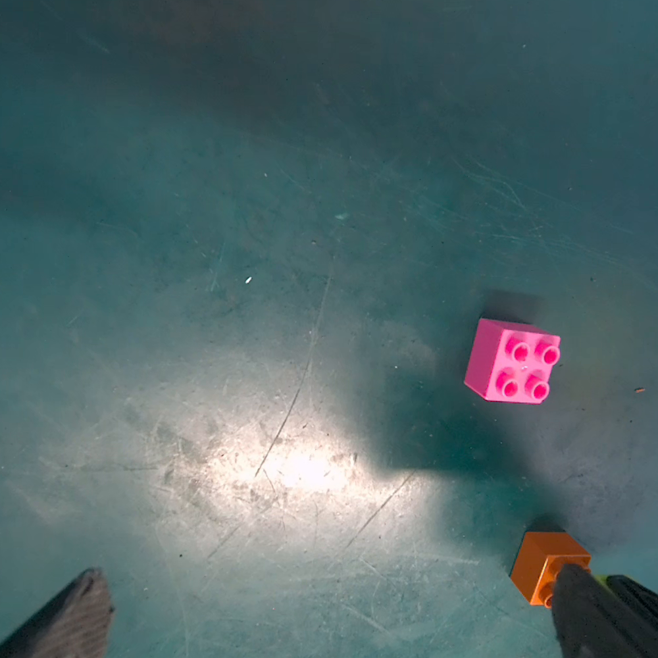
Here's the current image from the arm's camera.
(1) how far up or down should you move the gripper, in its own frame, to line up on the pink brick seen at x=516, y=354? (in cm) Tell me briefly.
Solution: You'd move 2.2 cm down.
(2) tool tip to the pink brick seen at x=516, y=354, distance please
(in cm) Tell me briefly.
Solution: My estimate: 13.7 cm.
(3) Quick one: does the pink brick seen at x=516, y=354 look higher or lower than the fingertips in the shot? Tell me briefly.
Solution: The pink brick seen at x=516, y=354 is higher in the shot.
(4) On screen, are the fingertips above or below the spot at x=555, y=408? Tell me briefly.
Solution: In the image, the fingertips are below the spot at x=555, y=408.
